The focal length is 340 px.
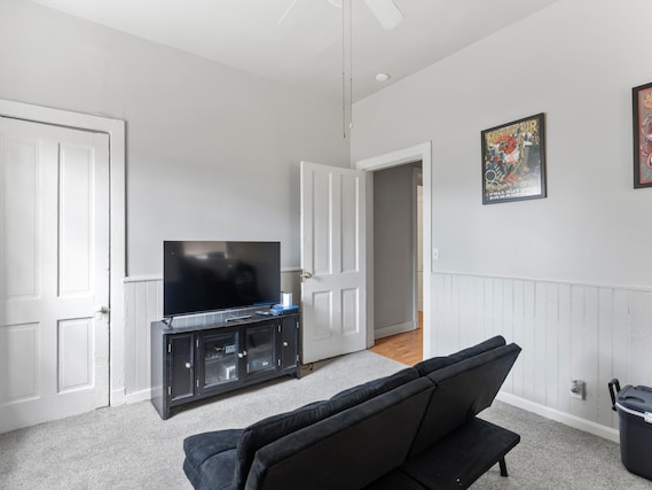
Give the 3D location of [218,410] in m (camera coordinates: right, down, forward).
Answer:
(-0.85, 1.31, 2.72)

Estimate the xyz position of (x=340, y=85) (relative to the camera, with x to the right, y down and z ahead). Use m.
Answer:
(0.17, -1.80, 3.84)

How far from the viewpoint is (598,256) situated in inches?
89.8

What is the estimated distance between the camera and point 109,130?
9.19ft

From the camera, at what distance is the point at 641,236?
210 centimetres

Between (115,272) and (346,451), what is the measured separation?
101 inches

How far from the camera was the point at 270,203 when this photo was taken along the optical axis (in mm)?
3675

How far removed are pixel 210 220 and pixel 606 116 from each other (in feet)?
10.6

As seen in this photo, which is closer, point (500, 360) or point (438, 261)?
point (500, 360)

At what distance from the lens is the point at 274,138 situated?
12.2 feet

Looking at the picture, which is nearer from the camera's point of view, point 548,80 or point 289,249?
point 548,80

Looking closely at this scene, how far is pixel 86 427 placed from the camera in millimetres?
2493

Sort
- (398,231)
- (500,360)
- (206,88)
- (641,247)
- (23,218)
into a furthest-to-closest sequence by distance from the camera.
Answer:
(398,231) > (206,88) > (23,218) > (641,247) > (500,360)

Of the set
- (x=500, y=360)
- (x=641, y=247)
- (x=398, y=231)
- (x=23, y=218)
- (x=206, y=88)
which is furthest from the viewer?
(x=398, y=231)

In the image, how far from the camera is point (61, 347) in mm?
2627

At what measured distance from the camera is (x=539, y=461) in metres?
2.00

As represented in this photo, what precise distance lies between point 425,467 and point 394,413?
0.48m

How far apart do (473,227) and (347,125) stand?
216cm

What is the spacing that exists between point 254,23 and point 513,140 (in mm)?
2282

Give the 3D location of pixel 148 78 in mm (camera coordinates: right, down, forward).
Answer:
(-1546, -1449, 3001)

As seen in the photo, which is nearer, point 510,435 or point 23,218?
point 510,435

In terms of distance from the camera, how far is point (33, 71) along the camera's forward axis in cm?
255

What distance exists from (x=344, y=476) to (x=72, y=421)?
251 cm
